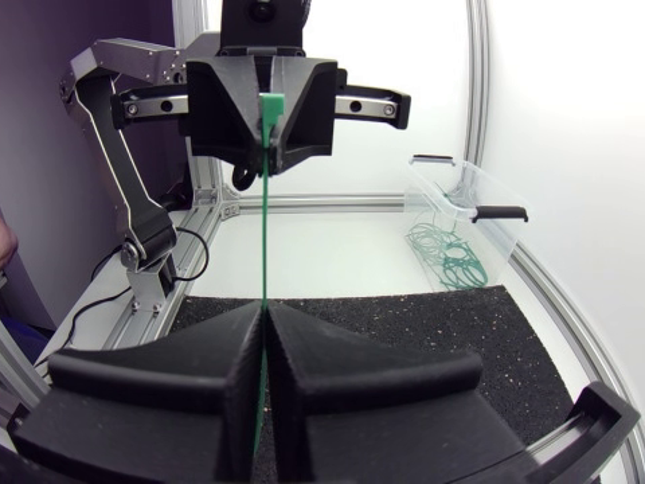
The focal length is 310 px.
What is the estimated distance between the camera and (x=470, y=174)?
63.5cm

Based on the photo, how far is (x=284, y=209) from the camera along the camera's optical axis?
2.611 ft

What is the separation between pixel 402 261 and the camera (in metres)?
0.616

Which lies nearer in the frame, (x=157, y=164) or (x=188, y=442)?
(x=188, y=442)

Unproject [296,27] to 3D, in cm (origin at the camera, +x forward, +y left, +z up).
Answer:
(14.0, 1.0, 11.9)

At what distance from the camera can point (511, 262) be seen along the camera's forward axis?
0.602m

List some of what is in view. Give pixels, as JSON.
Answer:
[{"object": "transparent bin", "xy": [452, 188]}]

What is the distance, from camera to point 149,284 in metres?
0.406

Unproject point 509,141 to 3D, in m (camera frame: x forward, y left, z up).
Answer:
(0.629, -0.479, 0.234)

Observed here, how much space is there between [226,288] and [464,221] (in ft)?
1.352

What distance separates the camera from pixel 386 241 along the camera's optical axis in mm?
685

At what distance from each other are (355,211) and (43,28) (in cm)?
173.9

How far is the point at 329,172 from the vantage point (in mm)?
791

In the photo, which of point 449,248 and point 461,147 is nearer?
point 449,248

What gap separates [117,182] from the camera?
13.37 inches

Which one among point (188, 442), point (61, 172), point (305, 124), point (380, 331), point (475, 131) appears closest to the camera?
point (188, 442)

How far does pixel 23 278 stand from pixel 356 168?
156.3cm

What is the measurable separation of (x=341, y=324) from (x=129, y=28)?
2.481 m
